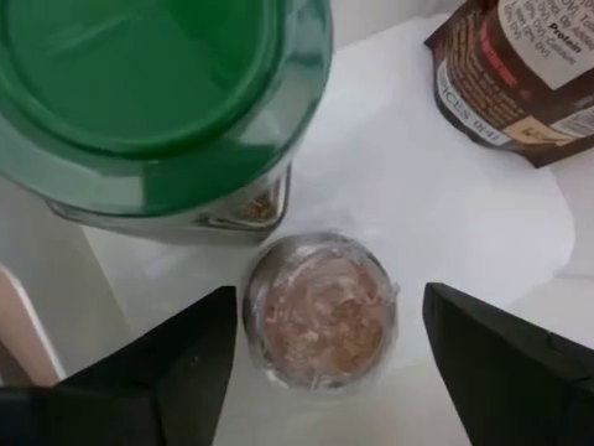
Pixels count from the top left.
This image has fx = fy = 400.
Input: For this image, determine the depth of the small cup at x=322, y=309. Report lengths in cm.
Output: 9.1 cm.
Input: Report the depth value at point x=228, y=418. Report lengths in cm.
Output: 14.4 cm.
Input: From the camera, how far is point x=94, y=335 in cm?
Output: 10.9 cm.
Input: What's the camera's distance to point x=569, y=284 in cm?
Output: 16.9 cm.
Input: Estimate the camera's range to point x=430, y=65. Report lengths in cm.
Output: 16.6 cm.
